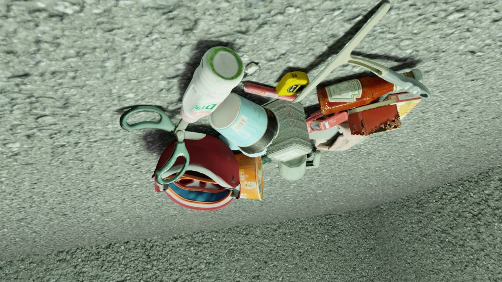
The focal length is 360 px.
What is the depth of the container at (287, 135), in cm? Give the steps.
Endpoints: (286, 100), (286, 161)
Real size ≈ 13.4 cm
Size in the image = 161 - 100 = 61 px
Distance = focal length × real size / size in the image = 360 × 13.4 / 61 = 79.1 cm
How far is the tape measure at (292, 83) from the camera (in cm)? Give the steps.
Endpoints: (277, 83), (308, 83)
Real size ≈ 5.8 cm
Size in the image = 308 - 277 = 31 px
Distance = focal length × real size / size in the image = 360 × 5.8 / 31 = 67.4 cm
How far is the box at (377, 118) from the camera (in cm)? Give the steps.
Endpoints: (349, 126), (399, 115)
Real size ≈ 11.7 cm
Size in the image = √((399 - 349)² + (126 - 115)²) = 51 px
Distance = focal length × real size / size in the image = 360 × 11.7 / 51 = 82.6 cm
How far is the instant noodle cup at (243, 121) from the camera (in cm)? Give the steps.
Endpoints: (221, 103), (271, 143)
Real size ≈ 13.0 cm
Size in the image = √((271 - 221)² + (143 - 103)²) = 64 px
Distance = focal length × real size / size in the image = 360 × 13.0 / 64 = 73.1 cm
